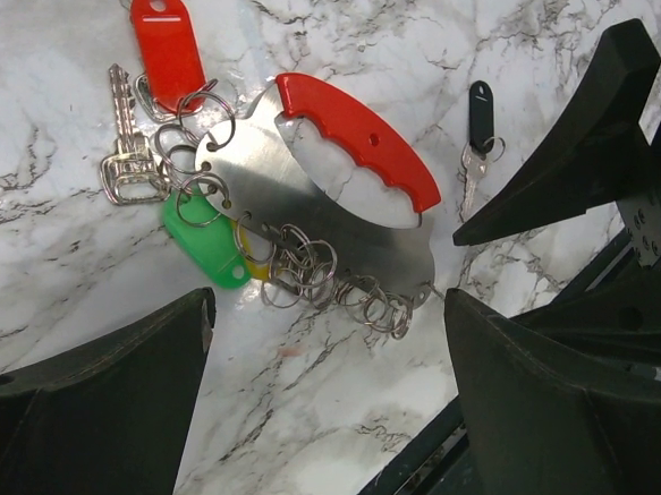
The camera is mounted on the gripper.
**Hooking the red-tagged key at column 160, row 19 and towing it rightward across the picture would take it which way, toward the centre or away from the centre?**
toward the centre

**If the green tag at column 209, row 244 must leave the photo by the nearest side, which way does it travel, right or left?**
left

